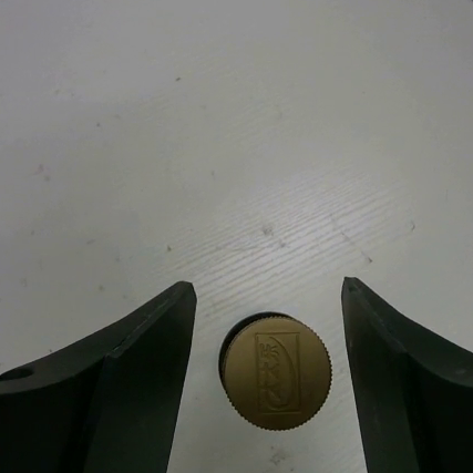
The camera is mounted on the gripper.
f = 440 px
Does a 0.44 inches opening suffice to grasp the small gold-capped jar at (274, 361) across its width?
Nope.
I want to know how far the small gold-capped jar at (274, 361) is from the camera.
0.109 meters.
